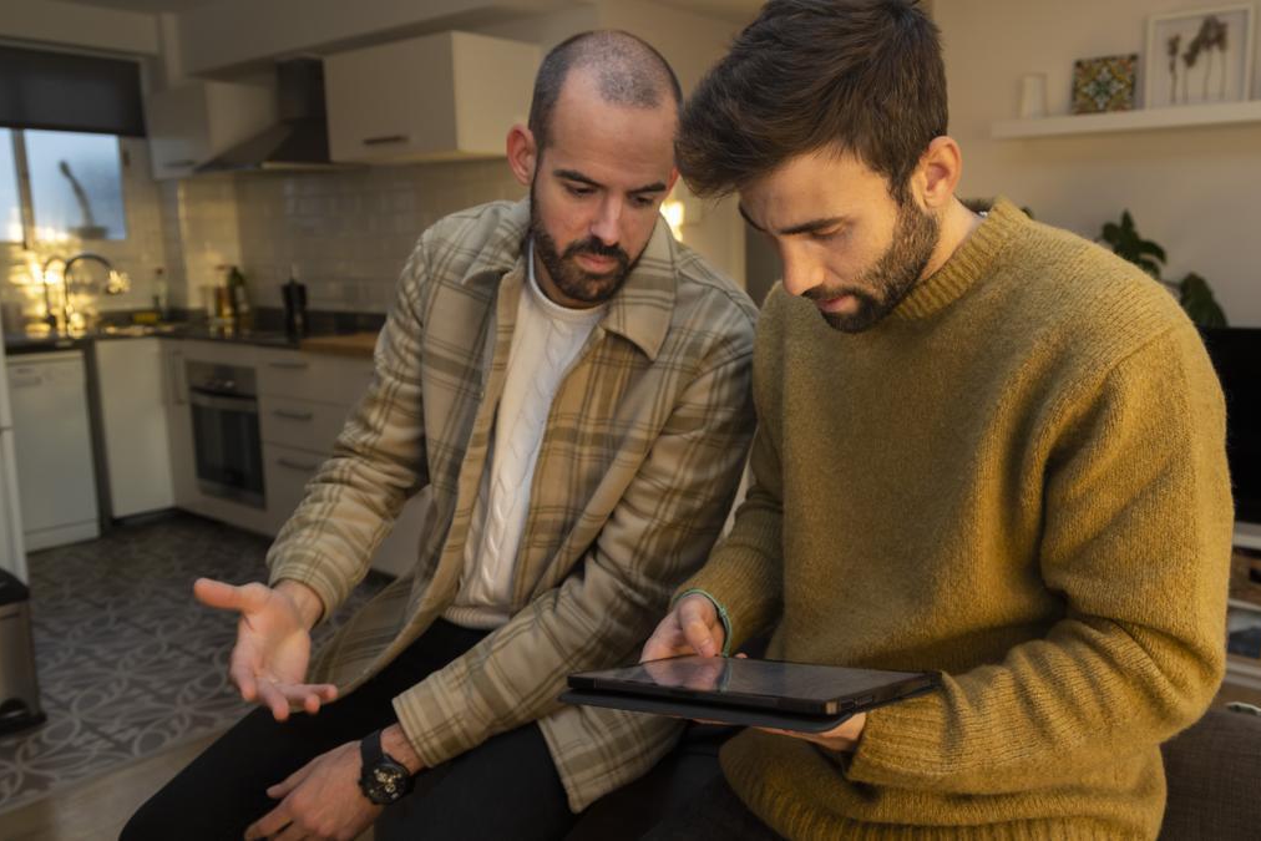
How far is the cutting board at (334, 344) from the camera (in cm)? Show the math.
Endpoints: (300, 348), (377, 342)
Physical size ~ 30.0 cm
Size in the image = sqrt((377 - 300)**2 + (348 - 342)**2) = 77 px
Focal length ~ 1100 px
Depth = focal length * physical size / size in the image = 1100 * 30.0 / 77 = 428.6 cm
